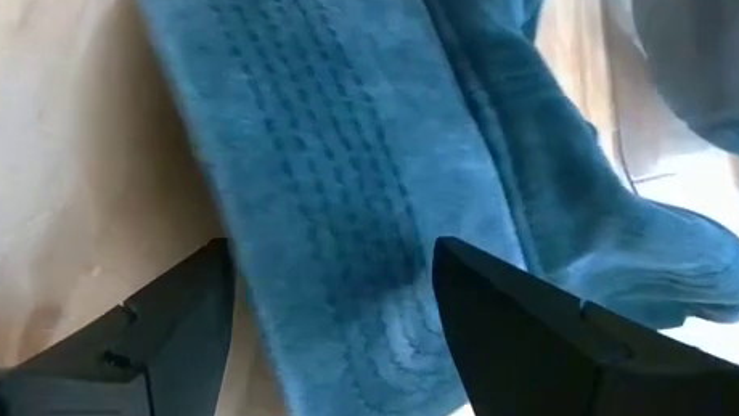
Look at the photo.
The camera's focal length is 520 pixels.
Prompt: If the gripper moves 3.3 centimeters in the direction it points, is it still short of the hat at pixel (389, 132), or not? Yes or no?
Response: no

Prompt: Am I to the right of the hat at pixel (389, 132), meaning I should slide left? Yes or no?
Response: no

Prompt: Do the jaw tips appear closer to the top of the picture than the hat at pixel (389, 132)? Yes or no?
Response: no

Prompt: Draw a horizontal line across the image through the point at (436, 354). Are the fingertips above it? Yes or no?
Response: yes

